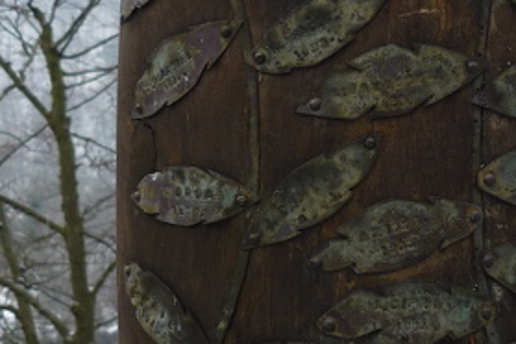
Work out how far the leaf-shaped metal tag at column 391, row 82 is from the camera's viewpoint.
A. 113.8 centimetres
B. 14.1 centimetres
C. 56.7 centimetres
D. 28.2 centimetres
A
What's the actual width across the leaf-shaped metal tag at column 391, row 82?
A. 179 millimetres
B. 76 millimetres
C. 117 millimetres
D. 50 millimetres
D
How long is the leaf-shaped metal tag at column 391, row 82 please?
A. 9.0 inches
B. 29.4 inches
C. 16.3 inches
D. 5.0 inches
D
